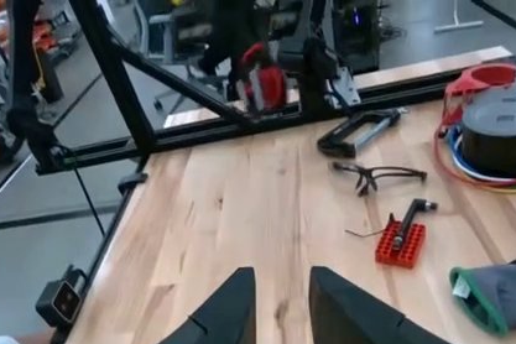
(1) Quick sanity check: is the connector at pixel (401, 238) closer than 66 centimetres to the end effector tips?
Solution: yep
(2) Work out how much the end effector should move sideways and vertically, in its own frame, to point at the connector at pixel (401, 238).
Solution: 17.9 centimetres to the right and 13.3 centimetres down
